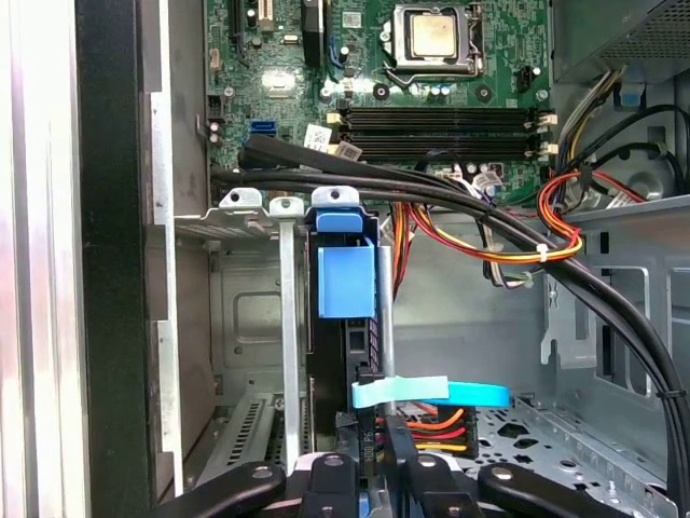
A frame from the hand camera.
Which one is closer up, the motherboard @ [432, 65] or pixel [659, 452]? pixel [659, 452]
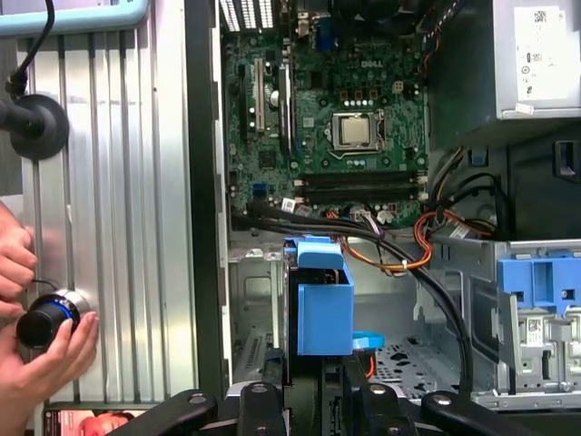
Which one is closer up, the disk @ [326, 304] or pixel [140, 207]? the disk @ [326, 304]
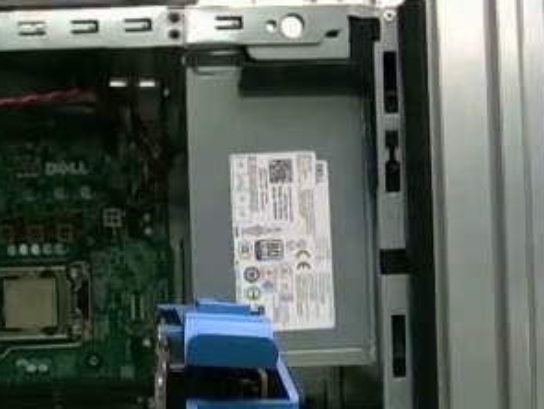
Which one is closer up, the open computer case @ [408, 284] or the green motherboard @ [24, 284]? the open computer case
